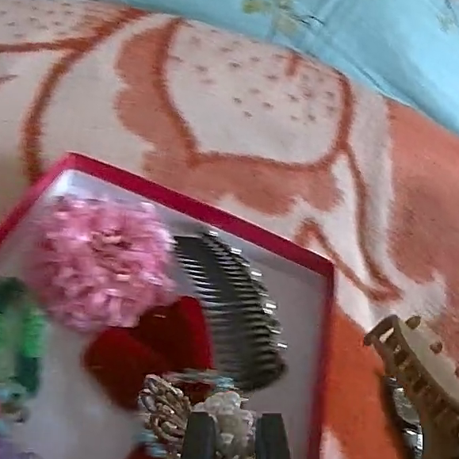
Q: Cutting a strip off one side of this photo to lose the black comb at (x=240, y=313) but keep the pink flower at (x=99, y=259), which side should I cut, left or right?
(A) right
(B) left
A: A
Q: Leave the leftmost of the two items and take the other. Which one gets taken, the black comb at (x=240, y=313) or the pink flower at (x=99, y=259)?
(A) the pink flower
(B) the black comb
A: B
